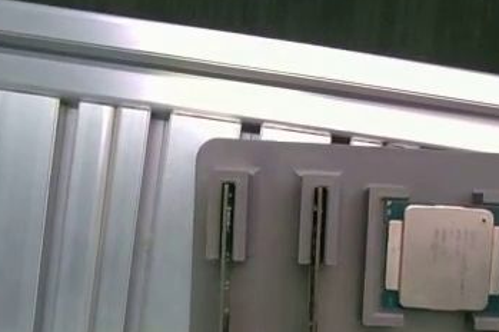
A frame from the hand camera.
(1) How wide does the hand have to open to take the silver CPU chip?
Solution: Around 0.038 m
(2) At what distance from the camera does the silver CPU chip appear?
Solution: Around 0.231 m
